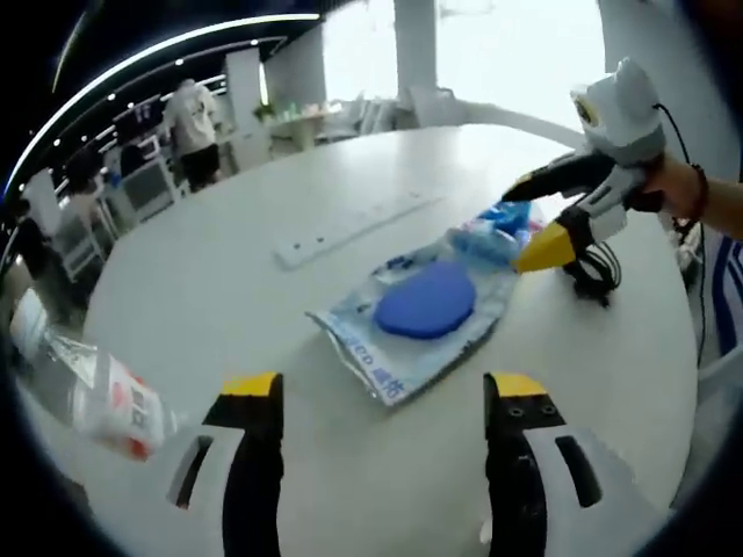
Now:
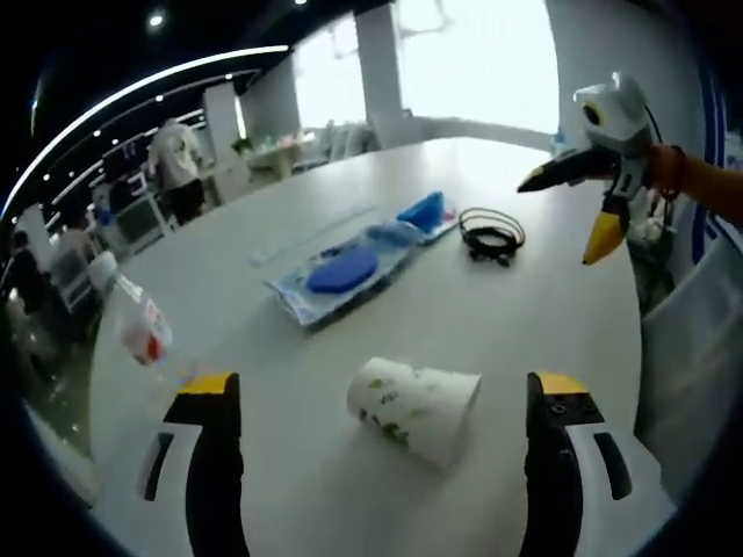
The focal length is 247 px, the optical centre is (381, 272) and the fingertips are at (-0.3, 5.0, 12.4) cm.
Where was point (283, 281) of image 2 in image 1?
[336, 308]
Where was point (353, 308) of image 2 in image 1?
[454, 369]
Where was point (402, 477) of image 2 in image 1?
out of view
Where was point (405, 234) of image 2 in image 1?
[503, 250]
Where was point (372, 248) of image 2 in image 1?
[462, 267]
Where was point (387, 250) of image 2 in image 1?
[481, 270]
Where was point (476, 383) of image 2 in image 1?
out of view
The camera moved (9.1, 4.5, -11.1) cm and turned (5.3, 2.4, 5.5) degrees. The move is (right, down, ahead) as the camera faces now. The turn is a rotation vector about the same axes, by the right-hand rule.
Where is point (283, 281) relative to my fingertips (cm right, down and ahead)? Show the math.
In image 1: (336, 308)
Lens distortion: small
Without the rotation = (336, 308) rotated by (-5.3, -2.4, -5.5) degrees = (329, 337)
Disparity in y = 337 - 281 = 56 px
Pixels from centre = 337 - 272 = 65 px
Depth = (focal length * move down - pixels from centre * move ahead) / disparity = (247 * 4.5 - 65 * (-11.1)) / 56 = (1111.5 - (-721.5)) / 56 = 1833 / 56 = 32.7 cm
Right of the camera ~ -13.7 cm
Down from the camera ~ 1.2 cm
From the fingertips = (right, down, depth) - fingertips = (-13.7, 1.2, 32.7) - (-0.3, 5.0, 12.4) = (-13.4, -3.8, 20.3) cm
Is that point where the fingertips would close? no
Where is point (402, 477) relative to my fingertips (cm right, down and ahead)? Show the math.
In image 1: out of view, so can't triangulate
Estimated depth ~ 13.3 cm
Right of the camera ~ 1.5 cm
Down from the camera ~ 14.9 cm
From the fingertips = (right, down, depth) - fingertips = (1.5, 14.9, 13.3) - (-0.3, 5.0, 12.4) = (1.8, 9.9, 0.9) cm
Is that point where the fingertips would close? no
